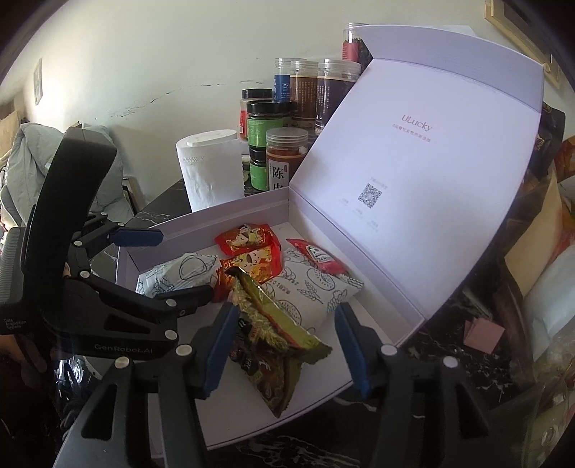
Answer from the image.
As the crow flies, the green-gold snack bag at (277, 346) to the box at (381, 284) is 5 inches.
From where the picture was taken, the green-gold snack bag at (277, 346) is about 4 inches away.
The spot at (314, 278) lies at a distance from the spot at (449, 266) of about 5 inches.
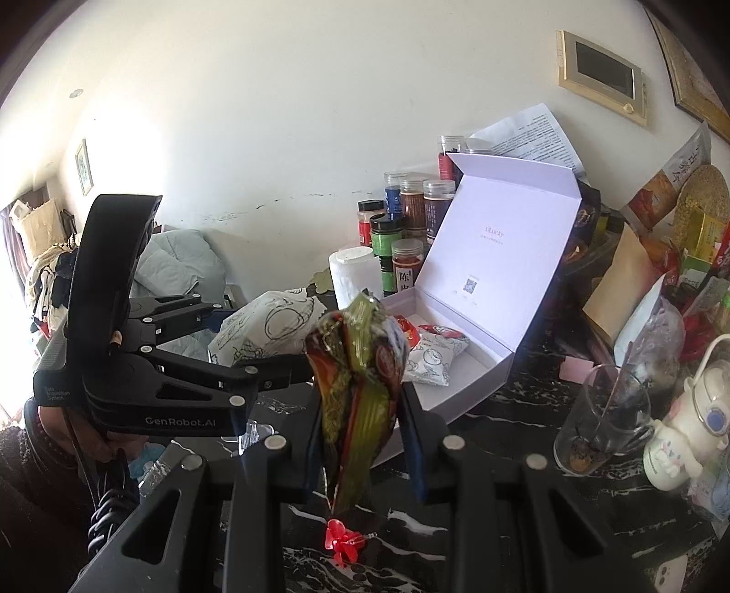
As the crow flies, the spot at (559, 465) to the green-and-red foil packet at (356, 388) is 12 inches.
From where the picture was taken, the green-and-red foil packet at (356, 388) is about 4 inches away.
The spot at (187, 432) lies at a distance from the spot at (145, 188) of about 54 inches.
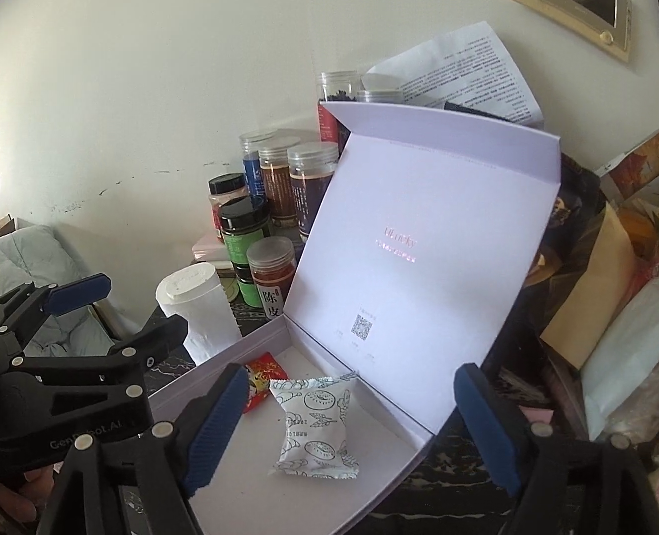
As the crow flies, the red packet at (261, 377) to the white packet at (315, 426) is 4 inches.
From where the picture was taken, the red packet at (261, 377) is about 13 inches away.
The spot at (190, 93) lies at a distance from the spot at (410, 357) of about 20 inches.
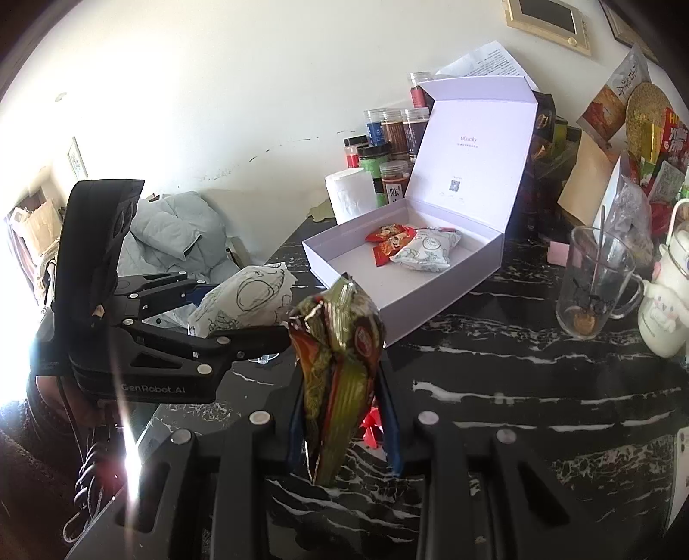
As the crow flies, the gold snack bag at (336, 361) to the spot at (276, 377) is 10 inches.
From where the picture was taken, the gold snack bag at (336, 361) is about 3 inches away.
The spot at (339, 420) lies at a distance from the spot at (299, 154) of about 30 inches.
